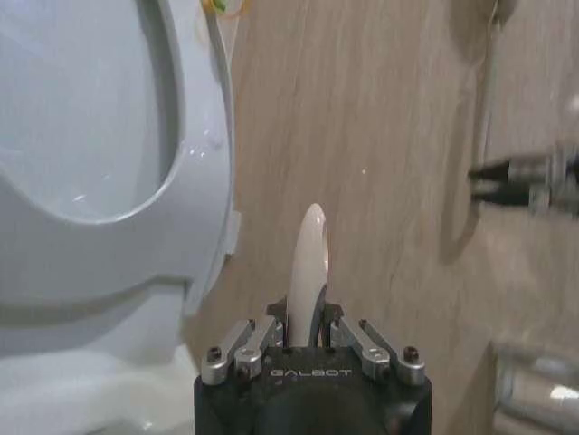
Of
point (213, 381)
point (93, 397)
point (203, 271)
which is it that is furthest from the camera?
point (203, 271)

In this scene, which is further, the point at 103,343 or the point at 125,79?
the point at 125,79

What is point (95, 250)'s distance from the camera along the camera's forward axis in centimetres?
30.0

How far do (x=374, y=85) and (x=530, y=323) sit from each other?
470 mm

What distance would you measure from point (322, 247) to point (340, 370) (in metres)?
0.074

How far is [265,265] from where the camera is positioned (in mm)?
767

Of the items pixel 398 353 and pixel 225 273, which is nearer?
pixel 398 353

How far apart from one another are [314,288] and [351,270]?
1.574 feet

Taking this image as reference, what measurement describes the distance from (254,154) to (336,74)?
280 mm

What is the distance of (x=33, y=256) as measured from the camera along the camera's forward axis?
258 millimetres

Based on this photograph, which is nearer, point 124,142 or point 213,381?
point 213,381

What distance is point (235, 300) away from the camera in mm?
802

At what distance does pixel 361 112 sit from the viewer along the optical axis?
2.284 feet

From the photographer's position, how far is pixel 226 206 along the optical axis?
44.3 centimetres

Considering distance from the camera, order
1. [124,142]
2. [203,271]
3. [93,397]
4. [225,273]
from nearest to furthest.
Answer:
[93,397] < [124,142] < [203,271] < [225,273]

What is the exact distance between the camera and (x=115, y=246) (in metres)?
0.316

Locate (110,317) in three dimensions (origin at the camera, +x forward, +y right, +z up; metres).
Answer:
(0.343, -0.212, -0.084)

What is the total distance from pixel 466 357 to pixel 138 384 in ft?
1.736

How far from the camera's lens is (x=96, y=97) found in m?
0.353

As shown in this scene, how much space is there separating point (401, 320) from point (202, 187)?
0.428 metres

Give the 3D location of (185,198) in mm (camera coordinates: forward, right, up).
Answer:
(383, -138, 23)

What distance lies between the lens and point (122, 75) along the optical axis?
378 mm

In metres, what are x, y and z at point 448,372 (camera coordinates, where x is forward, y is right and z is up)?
(0.533, 0.289, -0.208)
